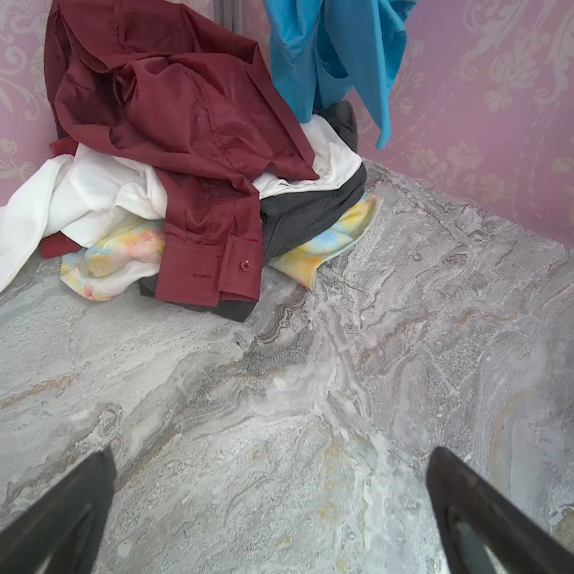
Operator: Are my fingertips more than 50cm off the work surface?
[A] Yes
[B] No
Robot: [B]
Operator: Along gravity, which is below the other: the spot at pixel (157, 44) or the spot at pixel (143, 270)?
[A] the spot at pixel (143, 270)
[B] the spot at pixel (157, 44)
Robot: [A]
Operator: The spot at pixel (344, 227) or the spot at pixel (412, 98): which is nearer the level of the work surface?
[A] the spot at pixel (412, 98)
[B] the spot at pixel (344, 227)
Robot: [B]
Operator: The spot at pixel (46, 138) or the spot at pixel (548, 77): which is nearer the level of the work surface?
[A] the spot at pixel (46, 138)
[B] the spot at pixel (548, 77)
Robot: [A]
